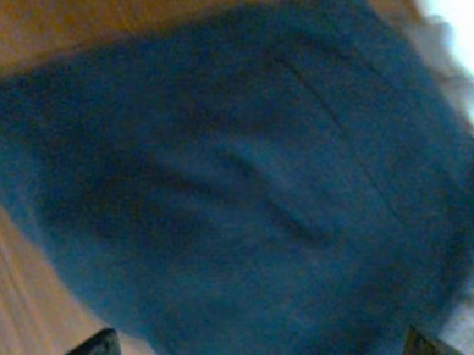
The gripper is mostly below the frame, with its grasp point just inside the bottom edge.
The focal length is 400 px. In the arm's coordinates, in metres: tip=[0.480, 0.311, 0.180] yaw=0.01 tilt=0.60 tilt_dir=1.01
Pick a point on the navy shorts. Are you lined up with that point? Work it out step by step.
Navy shorts: at (241, 195)
Going straight down, the gripper lands at: (176, 275)
Error right in the picture ≈ 0.037 m
Error up in the picture ≈ 0.047 m
Picture right, in the arm's axes = (cos(yaw), sin(yaw)) = (cos(0.01), sin(0.01)) = (1.000, 0.010)
Picture up, in the arm's axes = (-sin(yaw), cos(yaw)) = (-0.010, 1.000)
Move = error right × picture right + error up × picture up = 0.037 × (1.000, 0.010) + 0.047 × (-0.010, 1.000) = (0.037, 0.047) m
Goal = tip + move = (0.480, 0.311) + (0.037, 0.047) = (0.517, 0.358) m
Distance to move = √(0.037² + 0.047²) = 0.060 m
Lined up (within 0.02 m)? 0.060 ≥ 0.02, so no
